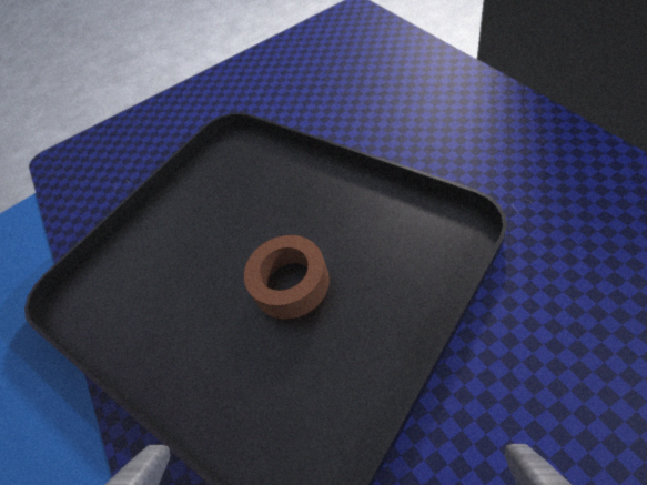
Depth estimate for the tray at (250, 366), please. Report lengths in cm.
It's about 25.7 centimetres away.
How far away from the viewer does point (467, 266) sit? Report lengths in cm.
26.9 centimetres.
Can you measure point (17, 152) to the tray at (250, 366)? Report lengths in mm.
The distance is about 1727 millimetres.
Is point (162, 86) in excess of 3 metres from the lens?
no
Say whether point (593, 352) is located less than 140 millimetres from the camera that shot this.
no
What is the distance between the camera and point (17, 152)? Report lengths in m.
Estimated at 1.572 metres.
